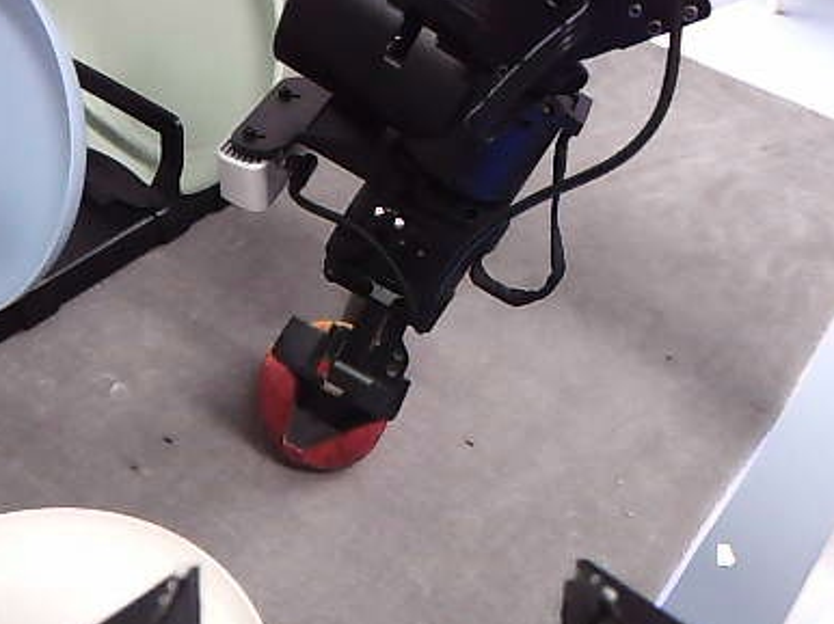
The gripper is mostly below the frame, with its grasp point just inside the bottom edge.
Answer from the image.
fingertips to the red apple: 37 cm
